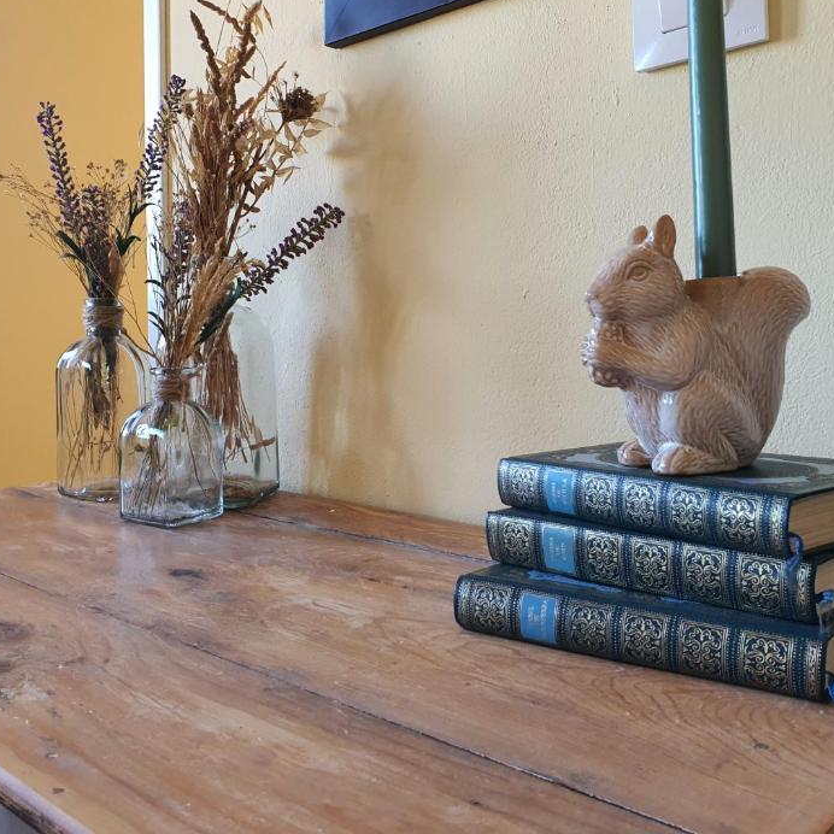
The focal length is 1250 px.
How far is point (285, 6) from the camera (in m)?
1.03
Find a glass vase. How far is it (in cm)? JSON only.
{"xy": [97, 403], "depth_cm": 104.0}
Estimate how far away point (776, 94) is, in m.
0.74
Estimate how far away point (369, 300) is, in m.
0.97
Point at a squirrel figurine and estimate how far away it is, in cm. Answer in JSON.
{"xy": [689, 356], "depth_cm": 62.6}
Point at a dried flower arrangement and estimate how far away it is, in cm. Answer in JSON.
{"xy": [227, 204], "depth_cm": 97.2}
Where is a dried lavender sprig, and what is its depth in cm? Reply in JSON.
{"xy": [275, 263], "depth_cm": 96.2}
